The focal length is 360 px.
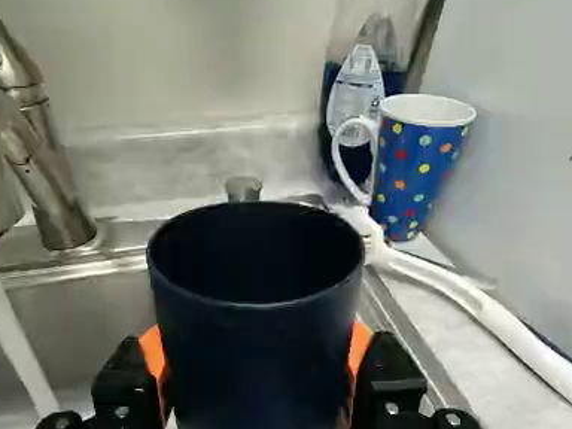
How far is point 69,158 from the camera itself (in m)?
0.410

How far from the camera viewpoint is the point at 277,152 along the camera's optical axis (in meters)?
0.482

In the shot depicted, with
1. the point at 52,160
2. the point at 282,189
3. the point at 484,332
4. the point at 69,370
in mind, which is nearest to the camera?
the point at 52,160

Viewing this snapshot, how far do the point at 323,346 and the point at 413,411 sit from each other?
5.3 cm

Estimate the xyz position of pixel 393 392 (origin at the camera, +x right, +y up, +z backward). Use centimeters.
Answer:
(3.7, -6.1, -11.8)

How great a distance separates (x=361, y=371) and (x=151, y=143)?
38.2 centimetres

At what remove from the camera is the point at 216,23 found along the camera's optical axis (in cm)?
40.4

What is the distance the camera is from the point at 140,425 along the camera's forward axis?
10.9 centimetres

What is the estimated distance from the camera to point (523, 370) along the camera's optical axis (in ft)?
0.951

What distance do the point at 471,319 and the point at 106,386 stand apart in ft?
1.056

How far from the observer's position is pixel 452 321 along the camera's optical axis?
0.328m

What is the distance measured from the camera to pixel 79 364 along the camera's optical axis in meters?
0.382

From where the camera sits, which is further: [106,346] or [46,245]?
[106,346]

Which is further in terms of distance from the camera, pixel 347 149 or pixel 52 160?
pixel 347 149

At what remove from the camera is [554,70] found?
29.7cm

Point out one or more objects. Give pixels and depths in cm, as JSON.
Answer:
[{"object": "dotted blue mug", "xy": [414, 173], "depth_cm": 36.5}, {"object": "bottle", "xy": [359, 78], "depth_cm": 40.4}, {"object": "white-handled brush", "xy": [508, 331], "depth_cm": 30.1}]

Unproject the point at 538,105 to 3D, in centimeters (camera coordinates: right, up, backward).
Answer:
(20.0, 8.5, -31.0)
